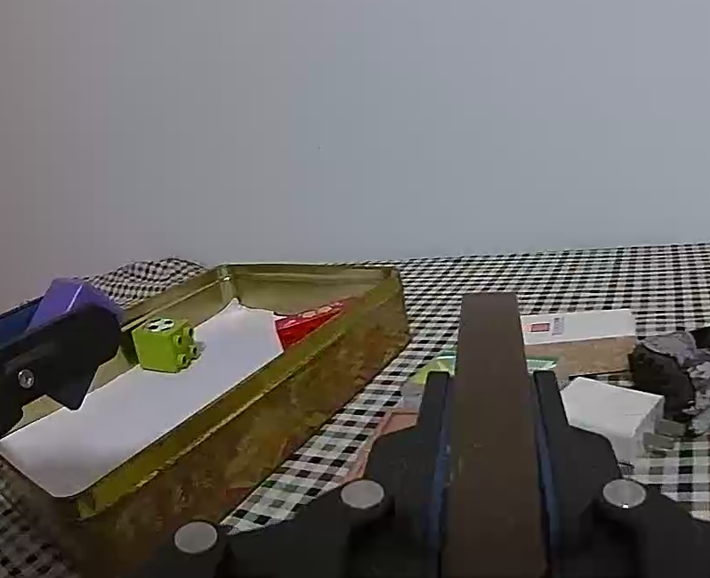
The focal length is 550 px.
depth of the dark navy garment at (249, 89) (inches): not in frame
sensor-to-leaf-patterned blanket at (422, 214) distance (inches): leaf-patterned blanket not found
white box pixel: (609, 418)
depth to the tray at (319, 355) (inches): 11.3
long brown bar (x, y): (493, 435)
